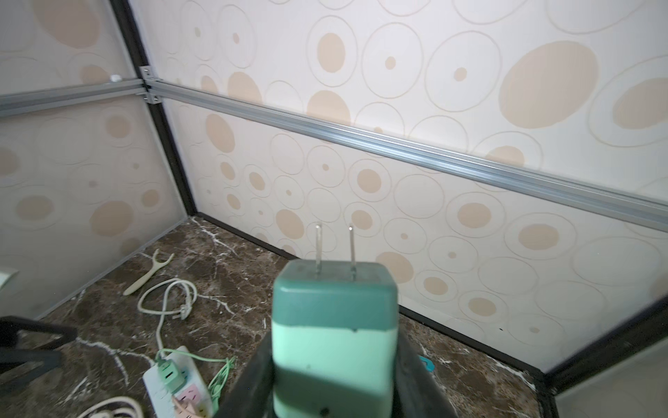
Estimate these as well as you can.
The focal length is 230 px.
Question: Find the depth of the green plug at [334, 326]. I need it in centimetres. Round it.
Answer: 7 centimetres.

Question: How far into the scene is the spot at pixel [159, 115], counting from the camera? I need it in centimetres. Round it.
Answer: 70 centimetres.

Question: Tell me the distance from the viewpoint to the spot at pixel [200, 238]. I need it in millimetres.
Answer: 786 millimetres.

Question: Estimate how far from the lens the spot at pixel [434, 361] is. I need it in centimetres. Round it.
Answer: 56 centimetres.

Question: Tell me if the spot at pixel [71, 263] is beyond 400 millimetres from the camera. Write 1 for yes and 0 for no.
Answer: 1

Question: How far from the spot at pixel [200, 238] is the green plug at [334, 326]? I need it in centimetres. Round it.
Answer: 84 centimetres.

